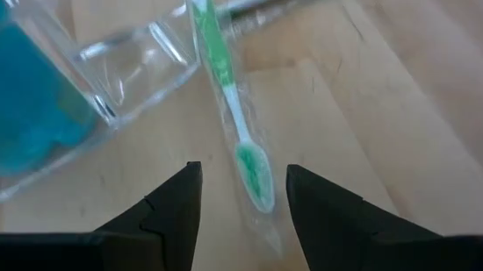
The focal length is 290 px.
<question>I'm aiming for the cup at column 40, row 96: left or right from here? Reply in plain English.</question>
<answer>Left, no doubt.</answer>
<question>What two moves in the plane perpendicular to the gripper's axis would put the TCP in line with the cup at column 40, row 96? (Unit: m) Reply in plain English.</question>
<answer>You'd move 0.080 metres to the left and 0.028 metres up.</answer>
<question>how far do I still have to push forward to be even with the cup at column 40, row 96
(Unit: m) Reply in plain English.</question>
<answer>Still 0.012 metres.</answer>
